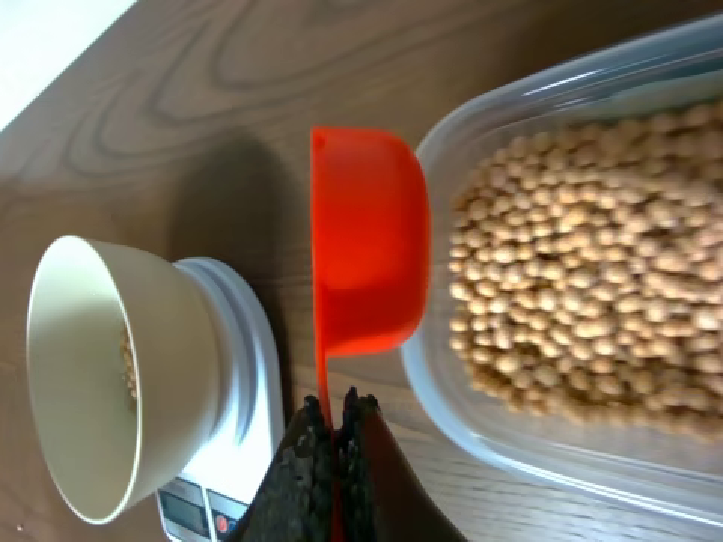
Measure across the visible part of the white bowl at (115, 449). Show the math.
True size ≈ 13.9 cm
Edges: (123, 247), (123, 509)
Apparent size = 509 - 247 = 262 px
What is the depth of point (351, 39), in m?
0.269
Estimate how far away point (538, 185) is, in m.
0.155
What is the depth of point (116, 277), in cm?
24.9
